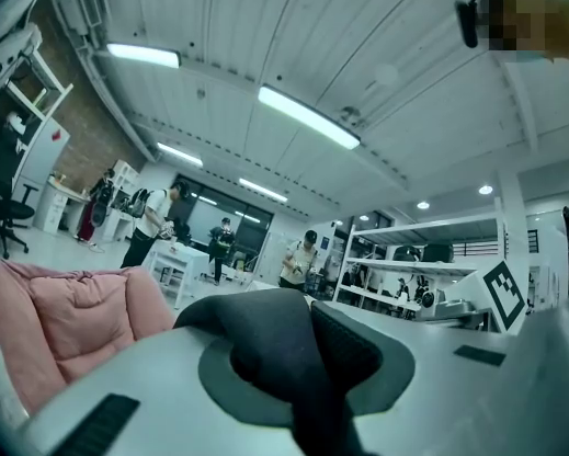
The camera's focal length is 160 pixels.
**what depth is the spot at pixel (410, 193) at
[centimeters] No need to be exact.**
225 centimeters

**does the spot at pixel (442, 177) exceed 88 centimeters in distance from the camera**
Yes

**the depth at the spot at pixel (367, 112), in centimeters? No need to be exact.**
149 centimeters

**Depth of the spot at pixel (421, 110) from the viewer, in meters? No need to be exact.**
1.14 meters

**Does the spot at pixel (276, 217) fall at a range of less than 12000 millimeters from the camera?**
Yes

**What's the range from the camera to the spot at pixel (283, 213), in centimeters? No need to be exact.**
529 centimeters

